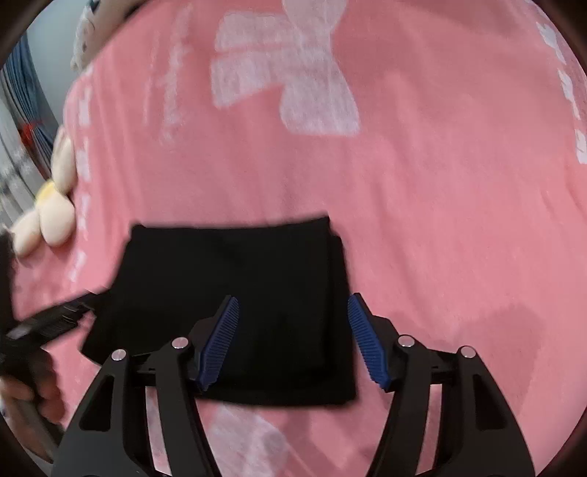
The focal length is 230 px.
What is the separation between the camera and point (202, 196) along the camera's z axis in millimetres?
287

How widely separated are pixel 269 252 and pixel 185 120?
25.7 cm

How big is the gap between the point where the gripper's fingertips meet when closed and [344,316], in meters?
0.05

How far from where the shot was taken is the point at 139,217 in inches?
12.66

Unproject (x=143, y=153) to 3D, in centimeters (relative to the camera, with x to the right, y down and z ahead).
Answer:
(-25.8, -14.9, 31.1)

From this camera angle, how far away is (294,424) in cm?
12.1

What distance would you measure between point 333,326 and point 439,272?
0.09 meters

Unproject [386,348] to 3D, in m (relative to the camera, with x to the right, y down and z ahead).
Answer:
(0.035, 0.041, 0.072)

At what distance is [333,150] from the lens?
0.24m

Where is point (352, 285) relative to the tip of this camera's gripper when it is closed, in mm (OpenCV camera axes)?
(48, 1, 46)

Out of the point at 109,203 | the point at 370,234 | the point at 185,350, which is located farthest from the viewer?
the point at 109,203

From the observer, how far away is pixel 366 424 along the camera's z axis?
10.1 cm

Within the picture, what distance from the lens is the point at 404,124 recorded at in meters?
0.20

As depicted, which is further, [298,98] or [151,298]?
[298,98]

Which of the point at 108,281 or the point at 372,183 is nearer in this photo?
the point at 372,183

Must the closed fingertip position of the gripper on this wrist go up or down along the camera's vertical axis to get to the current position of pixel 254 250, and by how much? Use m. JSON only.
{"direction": "up", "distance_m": 0.026}

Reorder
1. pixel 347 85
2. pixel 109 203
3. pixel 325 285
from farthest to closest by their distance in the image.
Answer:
pixel 109 203, pixel 347 85, pixel 325 285

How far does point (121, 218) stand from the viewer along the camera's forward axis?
0.34 m

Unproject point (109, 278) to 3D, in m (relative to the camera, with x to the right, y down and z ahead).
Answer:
(-0.318, 0.069, 0.295)

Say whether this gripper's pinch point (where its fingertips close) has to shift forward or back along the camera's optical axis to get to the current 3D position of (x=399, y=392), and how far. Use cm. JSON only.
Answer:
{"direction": "back", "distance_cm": 7.8}

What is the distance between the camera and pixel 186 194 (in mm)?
295

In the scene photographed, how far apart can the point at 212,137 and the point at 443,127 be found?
29.7cm

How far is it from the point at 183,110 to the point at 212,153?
0.10 m

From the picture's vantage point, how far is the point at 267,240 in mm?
201

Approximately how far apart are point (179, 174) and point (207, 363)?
0.989 feet

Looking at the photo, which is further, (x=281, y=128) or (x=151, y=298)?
(x=281, y=128)

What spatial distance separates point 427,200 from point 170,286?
26.1 cm
